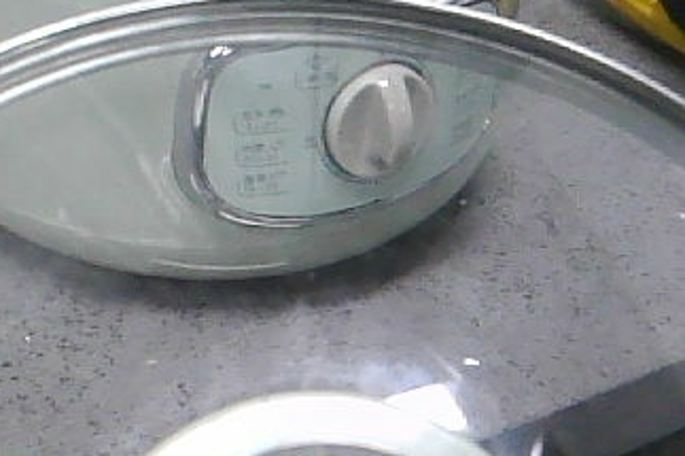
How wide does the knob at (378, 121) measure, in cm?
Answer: ~3.8 cm
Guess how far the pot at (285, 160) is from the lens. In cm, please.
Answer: ~33.4 cm
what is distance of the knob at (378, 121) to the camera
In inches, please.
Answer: ~13.0 in
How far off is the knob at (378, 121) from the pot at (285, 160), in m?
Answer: ~0.032 m
